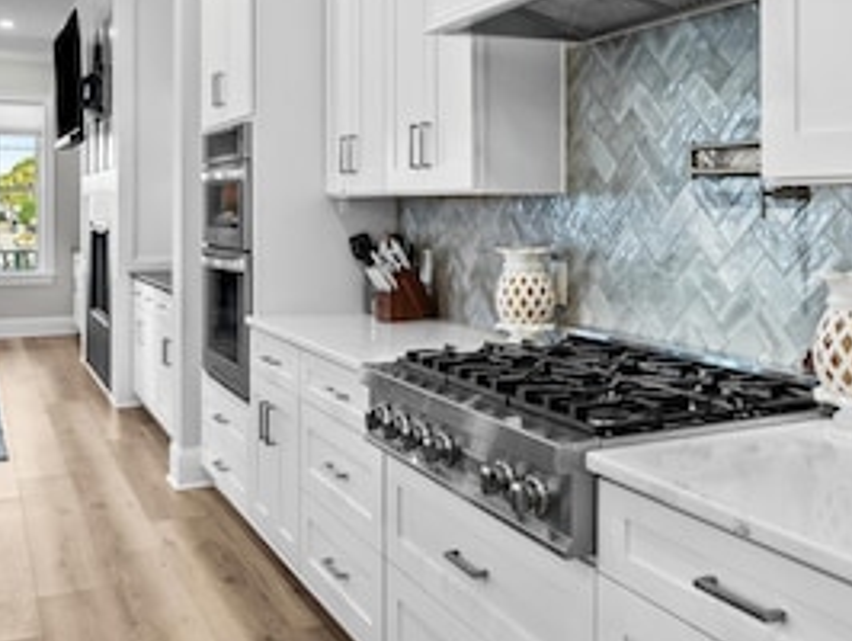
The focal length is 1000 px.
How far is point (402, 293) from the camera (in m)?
3.363
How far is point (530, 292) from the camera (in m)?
2.719
